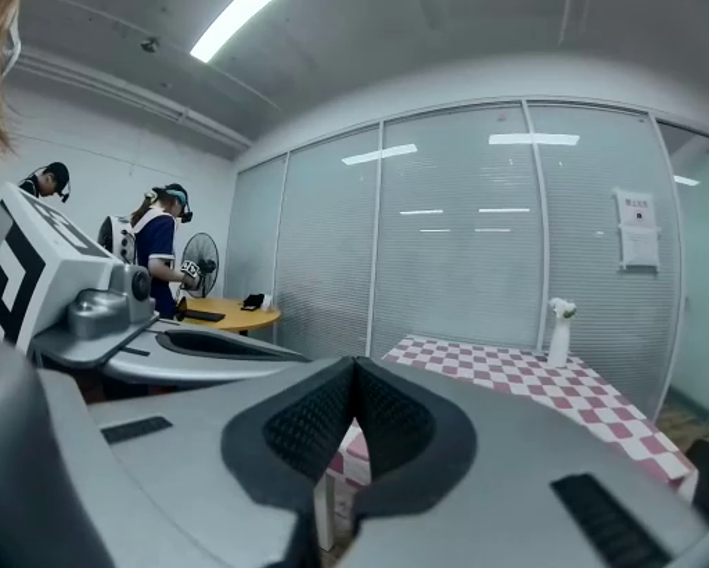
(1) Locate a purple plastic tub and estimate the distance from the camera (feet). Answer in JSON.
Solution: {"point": null, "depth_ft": null}
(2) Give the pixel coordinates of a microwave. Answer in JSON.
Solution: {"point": null}
(3) Any table in view? Answer in JSON.
Solution: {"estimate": true}
